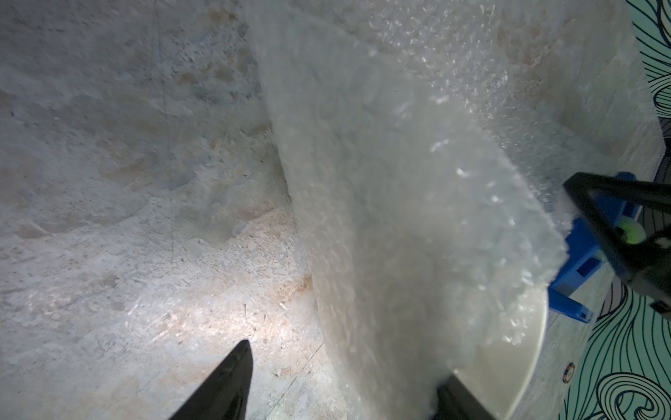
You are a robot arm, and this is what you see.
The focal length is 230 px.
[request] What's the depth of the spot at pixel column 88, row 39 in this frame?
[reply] I'd say 102mm.
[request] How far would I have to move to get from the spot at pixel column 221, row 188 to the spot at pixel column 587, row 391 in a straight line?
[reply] Roughly 872mm.
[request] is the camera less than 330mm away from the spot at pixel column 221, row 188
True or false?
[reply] true
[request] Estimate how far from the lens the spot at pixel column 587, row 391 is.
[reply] 544mm or so.
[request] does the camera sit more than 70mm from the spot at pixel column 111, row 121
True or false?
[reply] true
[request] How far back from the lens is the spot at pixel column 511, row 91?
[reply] Around 233mm.
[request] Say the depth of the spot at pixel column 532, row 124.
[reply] Maybe 260mm.
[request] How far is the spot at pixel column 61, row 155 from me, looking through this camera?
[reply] Maybe 104mm.
